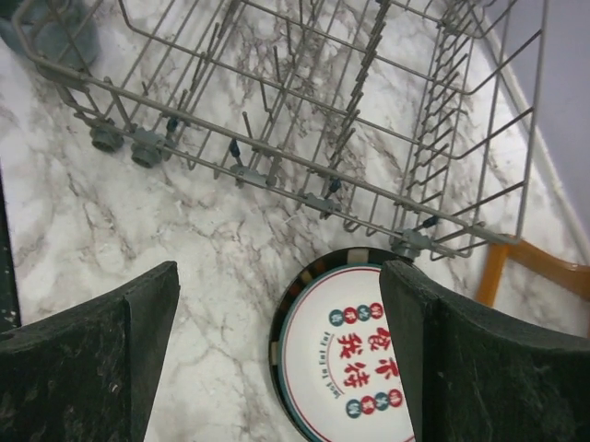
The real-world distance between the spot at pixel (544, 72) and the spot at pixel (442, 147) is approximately nine inches.
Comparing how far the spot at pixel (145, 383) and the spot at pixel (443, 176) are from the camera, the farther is the spot at pixel (443, 176).
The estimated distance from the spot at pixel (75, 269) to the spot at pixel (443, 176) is nineteen inches.
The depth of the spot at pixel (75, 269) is fifteen inches.
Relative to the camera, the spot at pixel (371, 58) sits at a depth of twenty inches.
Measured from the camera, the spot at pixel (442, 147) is nineteen inches away.
